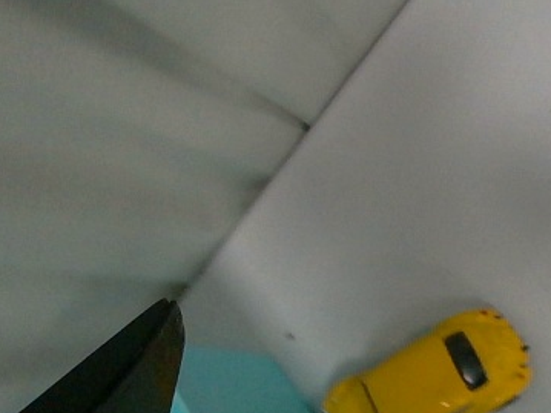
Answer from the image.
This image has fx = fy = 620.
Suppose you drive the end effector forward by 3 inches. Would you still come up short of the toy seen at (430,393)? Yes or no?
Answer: yes
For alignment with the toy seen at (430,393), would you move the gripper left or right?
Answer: right
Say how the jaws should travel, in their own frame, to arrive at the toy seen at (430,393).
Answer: right: 0.8 inches, down: 5.8 inches, forward: 4.2 inches
